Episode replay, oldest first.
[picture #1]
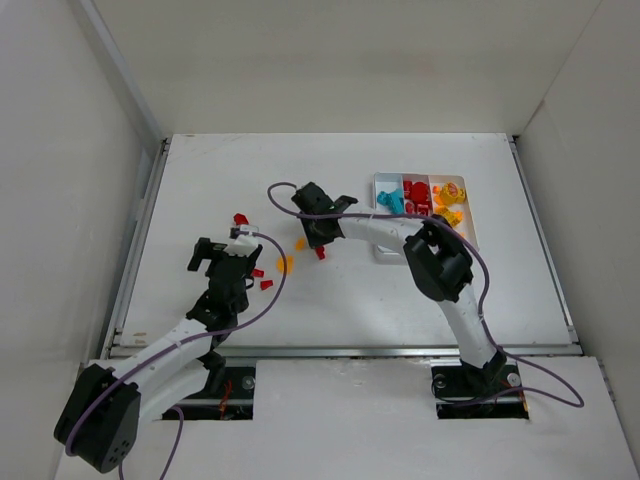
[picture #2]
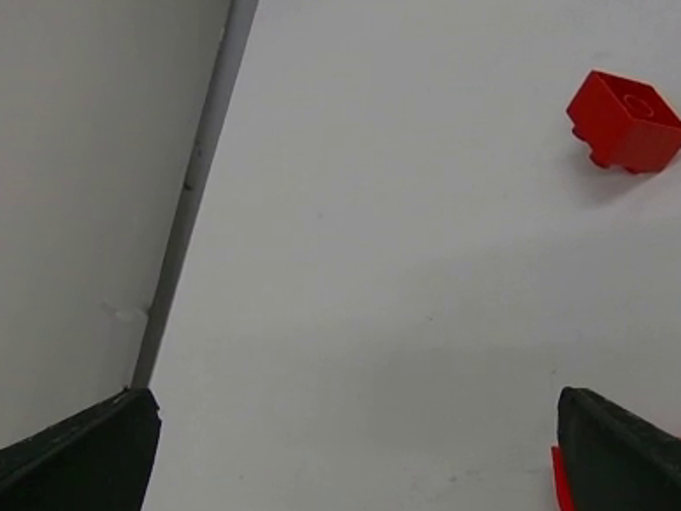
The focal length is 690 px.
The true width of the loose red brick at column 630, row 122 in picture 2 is 4.3 centimetres.
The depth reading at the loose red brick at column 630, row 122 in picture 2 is 23.7 centimetres.
